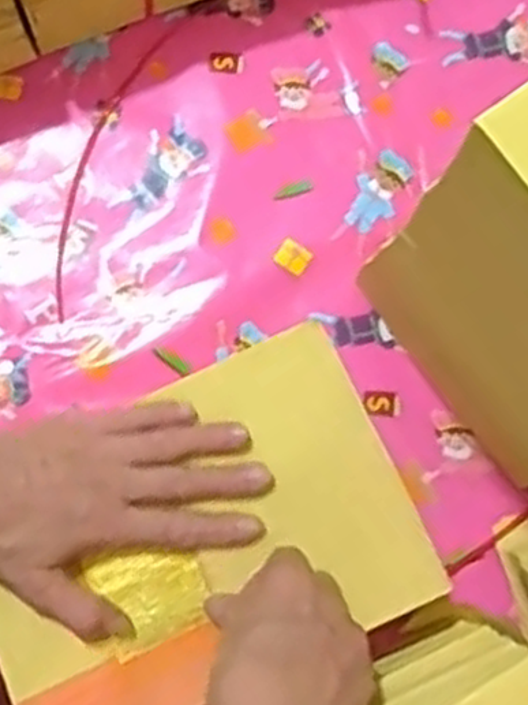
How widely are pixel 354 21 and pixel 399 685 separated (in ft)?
1.359

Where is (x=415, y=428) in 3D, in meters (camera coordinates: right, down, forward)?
(0.093, 0.045, 0.636)

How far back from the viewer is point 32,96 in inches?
25.18

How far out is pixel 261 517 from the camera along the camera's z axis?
1.824ft

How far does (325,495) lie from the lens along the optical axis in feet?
1.830

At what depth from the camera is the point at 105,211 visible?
637mm

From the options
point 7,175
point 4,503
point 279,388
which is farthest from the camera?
point 7,175

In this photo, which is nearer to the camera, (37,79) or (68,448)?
(68,448)

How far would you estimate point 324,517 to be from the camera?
1.825 feet

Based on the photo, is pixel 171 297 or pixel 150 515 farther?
pixel 171 297

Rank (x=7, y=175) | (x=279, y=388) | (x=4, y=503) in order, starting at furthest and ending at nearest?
1. (x=7, y=175)
2. (x=279, y=388)
3. (x=4, y=503)

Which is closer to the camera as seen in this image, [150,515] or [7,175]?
[150,515]

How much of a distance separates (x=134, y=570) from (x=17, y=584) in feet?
0.223

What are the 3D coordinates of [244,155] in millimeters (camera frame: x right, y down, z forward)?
(-12, -132, 647)

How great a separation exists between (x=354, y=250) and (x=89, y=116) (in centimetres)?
19.8

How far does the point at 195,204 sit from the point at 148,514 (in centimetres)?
20.9

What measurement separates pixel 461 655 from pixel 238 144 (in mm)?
332

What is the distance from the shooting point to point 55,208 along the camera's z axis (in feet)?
2.081

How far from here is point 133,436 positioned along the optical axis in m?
0.538

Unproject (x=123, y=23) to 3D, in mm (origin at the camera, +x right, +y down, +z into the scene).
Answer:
(-95, -223, 643)

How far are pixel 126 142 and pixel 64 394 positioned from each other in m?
0.171

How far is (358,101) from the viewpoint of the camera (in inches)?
25.97

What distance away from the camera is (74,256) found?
631 mm
